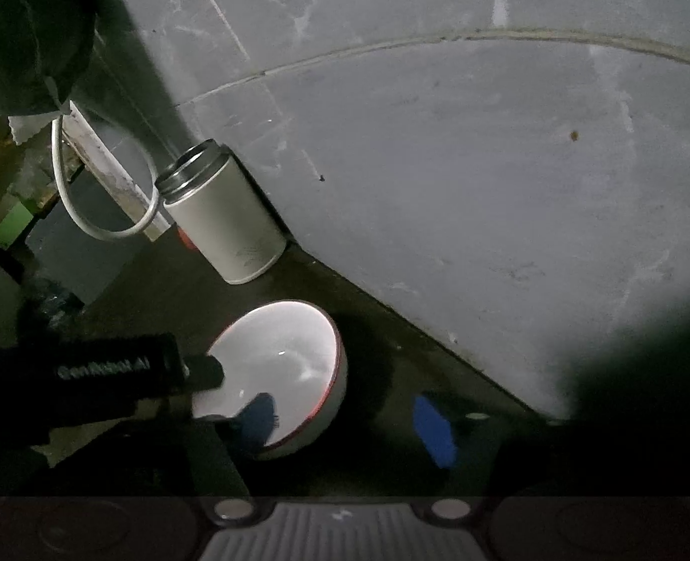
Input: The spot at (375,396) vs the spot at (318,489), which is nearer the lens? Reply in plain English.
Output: Of the spot at (375,396) and the spot at (318,489), the shallower in depth is the spot at (318,489).
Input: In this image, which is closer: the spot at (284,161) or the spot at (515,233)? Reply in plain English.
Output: Checking the spot at (284,161) against the spot at (515,233), the one with less depth is the spot at (515,233).
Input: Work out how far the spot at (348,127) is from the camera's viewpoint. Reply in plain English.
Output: The distance between the camera and the spot at (348,127) comes out to 113 millimeters.
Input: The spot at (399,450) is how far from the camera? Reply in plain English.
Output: The spot at (399,450) lies at roughly 153 millimeters from the camera.
